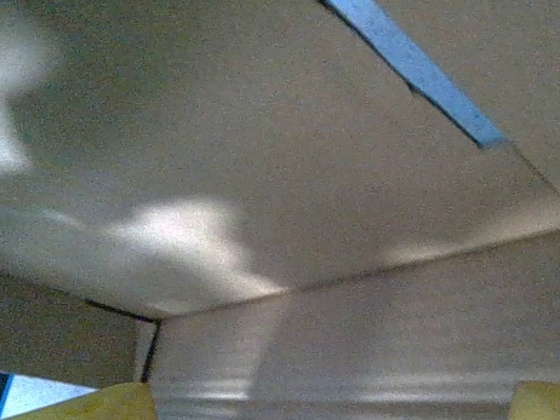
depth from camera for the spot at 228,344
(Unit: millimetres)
Approximately 259 mm.
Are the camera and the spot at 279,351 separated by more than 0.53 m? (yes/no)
No.
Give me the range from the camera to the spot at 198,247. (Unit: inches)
Approximately 8 in.
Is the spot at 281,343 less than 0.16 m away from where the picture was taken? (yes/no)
No.
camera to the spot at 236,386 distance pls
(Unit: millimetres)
Approximately 241 mm.
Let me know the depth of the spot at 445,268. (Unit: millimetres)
Approximately 167 mm.
